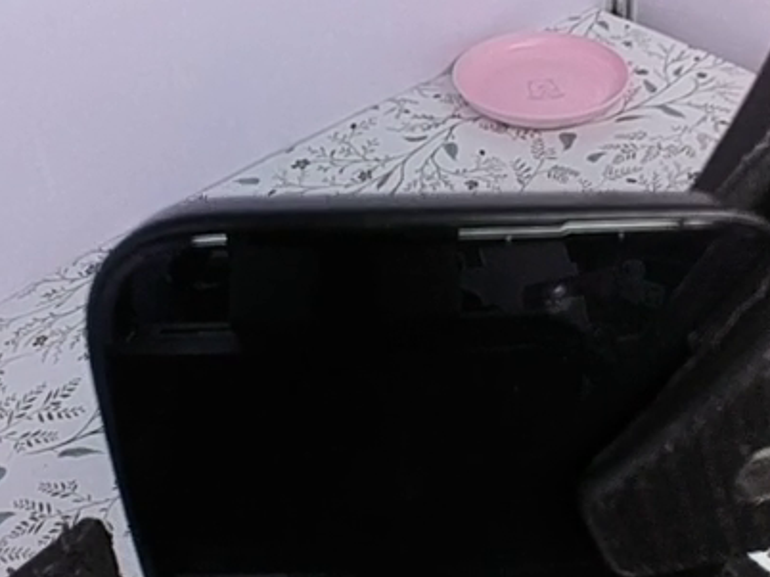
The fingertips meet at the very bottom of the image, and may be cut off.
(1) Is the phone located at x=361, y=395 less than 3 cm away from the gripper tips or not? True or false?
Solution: false
